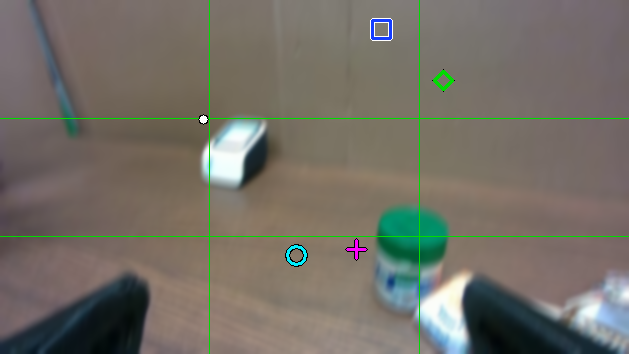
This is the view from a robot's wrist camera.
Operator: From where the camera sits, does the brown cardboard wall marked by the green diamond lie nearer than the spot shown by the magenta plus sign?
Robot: no
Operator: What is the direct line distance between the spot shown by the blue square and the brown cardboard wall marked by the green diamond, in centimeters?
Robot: 13.4 centimeters
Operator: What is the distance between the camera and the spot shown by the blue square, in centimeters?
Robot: 53.1 centimeters
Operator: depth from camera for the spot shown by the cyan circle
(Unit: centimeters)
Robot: 40.2 centimeters
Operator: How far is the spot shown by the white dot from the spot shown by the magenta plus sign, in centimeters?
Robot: 51.1 centimeters
